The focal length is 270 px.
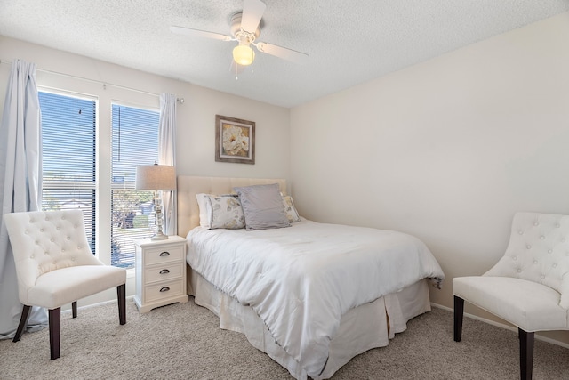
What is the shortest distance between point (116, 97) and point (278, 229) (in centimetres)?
230

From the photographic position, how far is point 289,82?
340cm

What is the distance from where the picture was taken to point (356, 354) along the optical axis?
1.87 metres

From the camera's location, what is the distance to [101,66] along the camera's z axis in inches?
112

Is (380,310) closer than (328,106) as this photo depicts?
Yes

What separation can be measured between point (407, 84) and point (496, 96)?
34.2 inches

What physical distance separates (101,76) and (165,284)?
229cm

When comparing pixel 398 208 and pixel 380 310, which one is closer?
pixel 380 310

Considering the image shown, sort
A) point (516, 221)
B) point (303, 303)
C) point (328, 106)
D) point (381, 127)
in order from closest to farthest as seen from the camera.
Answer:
point (303, 303) → point (516, 221) → point (381, 127) → point (328, 106)

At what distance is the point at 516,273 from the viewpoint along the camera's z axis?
2070mm

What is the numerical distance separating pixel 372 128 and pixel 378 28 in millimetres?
1277

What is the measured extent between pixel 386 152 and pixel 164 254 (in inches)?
107

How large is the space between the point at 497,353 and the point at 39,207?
395 cm

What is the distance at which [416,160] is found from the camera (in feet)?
9.59

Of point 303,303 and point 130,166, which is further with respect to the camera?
point 130,166

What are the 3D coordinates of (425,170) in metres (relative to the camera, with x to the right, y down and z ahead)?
(1.50, -0.21, 2.85)

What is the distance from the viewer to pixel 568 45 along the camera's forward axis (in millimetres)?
2045

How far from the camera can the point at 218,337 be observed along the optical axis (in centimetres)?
213

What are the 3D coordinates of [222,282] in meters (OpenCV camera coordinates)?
(-0.52, 0.77, 2.24)

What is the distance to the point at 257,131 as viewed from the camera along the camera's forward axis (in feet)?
13.5

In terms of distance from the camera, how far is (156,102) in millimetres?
3209

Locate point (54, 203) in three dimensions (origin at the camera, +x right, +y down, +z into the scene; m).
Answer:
(-2.26, 0.13, 2.64)

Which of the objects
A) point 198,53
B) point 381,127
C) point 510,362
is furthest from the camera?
point 381,127
